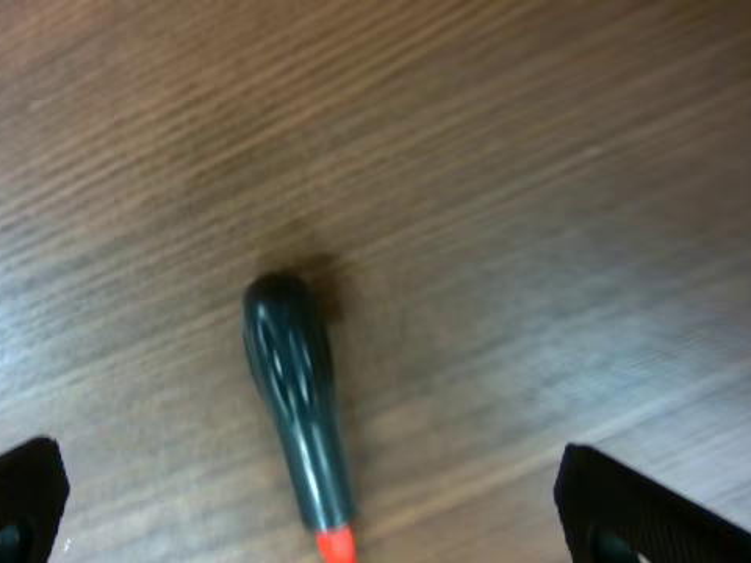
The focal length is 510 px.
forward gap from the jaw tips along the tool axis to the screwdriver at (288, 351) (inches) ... 2
